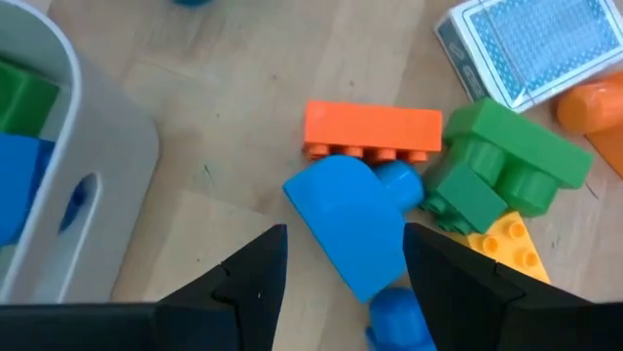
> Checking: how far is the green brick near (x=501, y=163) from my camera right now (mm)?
Its depth is about 154 millimetres.
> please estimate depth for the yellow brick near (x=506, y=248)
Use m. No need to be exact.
0.15 metres.
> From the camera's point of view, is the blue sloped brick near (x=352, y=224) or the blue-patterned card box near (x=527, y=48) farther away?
the blue-patterned card box
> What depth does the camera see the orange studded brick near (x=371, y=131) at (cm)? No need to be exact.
14 centimetres or so.
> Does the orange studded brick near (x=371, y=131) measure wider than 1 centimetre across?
yes
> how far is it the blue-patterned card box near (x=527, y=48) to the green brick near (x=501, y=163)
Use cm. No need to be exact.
roughly 7 centimetres
